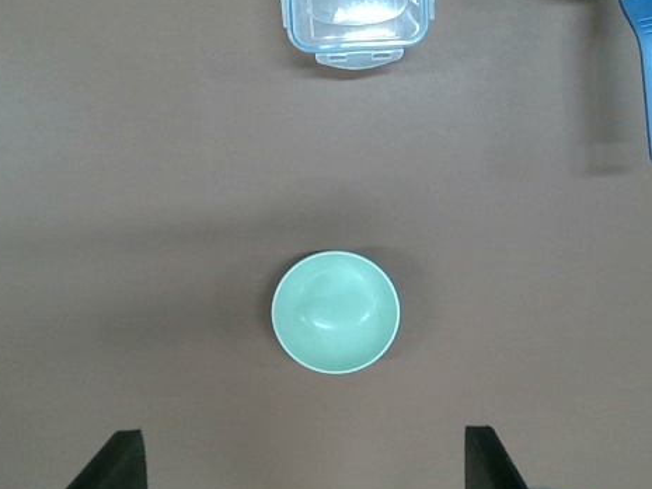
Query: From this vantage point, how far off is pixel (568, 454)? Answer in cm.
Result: 64.2
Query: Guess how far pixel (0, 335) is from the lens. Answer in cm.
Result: 64.4
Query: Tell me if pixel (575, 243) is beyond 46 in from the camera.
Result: No
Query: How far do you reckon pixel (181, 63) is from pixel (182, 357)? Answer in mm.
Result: 331
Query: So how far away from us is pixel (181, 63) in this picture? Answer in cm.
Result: 57.2
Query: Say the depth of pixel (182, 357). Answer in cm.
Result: 64.1
